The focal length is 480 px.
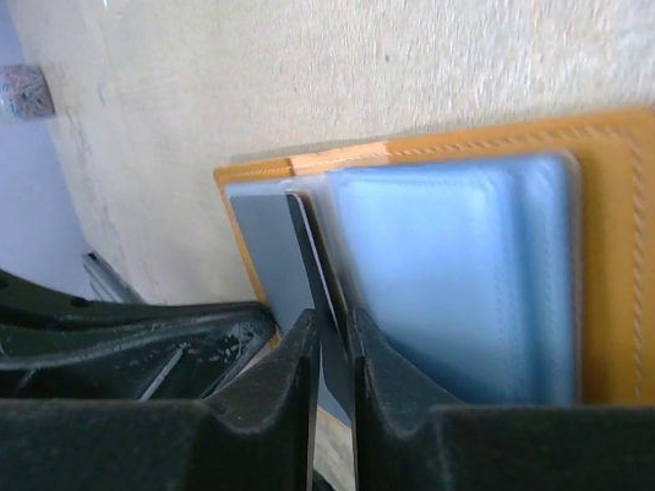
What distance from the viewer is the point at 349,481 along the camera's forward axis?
0.199 metres

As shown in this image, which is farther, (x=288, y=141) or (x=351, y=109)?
(x=288, y=141)

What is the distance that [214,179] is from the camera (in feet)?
0.672

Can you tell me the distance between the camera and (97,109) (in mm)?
360

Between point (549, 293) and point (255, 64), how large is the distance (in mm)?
117

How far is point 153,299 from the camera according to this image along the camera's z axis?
411mm

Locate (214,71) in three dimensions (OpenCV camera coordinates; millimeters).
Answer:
(-42, -65, 184)

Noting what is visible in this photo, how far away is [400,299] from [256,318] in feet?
0.264

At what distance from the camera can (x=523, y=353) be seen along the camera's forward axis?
0.095 metres

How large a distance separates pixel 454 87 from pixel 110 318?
157mm

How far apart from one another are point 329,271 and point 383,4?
7.5cm

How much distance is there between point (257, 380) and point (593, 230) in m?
0.065

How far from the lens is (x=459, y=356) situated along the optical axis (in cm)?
10.9

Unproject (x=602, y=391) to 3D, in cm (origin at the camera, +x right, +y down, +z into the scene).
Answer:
(5.4, 2.8, 9.0)

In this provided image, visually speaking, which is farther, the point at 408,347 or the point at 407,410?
the point at 408,347

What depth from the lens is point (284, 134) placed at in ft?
0.514

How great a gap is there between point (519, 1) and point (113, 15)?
248 mm

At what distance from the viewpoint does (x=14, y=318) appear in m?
0.187

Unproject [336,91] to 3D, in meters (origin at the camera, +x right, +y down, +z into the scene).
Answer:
(0.002, -0.041, 0.130)

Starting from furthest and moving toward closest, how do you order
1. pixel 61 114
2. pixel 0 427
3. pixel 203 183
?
pixel 61 114
pixel 203 183
pixel 0 427

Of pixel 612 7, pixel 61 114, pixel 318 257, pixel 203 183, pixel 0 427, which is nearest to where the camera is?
pixel 0 427

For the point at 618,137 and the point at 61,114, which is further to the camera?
the point at 61,114

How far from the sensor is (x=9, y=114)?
506mm
